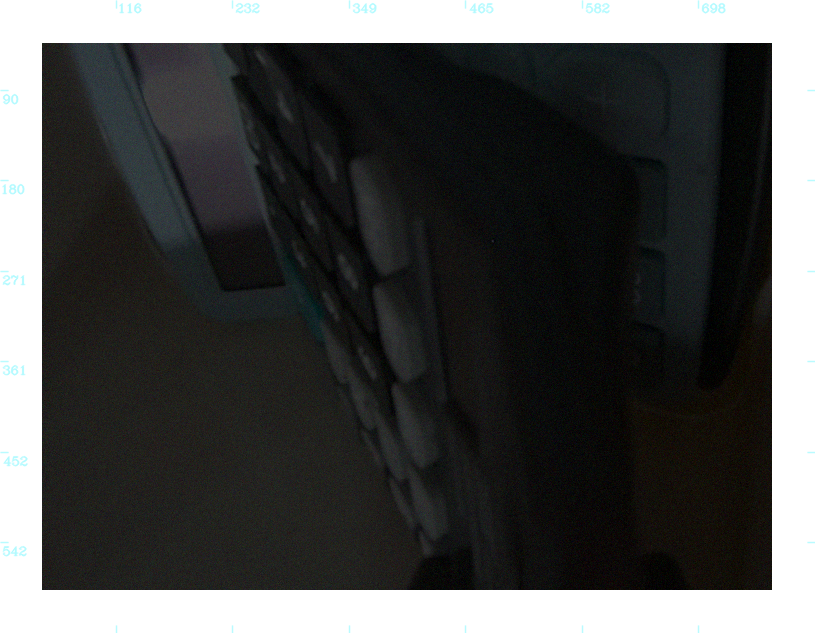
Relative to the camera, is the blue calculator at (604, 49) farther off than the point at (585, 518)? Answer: yep
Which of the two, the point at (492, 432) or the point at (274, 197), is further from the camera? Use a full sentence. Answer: When the point at (492, 432) and the point at (274, 197) are compared by camera distance, the farther is the point at (274, 197).
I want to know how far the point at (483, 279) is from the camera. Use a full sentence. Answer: The photo places the point at (483, 279) at a depth of 75 millimeters.
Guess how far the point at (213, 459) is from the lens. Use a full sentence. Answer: From the lens, the point at (213, 459) is about 210 millimeters away.
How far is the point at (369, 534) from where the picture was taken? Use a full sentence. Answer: Looking through the camera, the point at (369, 534) is about 189 millimeters away.
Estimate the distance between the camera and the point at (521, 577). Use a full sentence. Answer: The point at (521, 577) lies at roughly 80 millimeters from the camera.
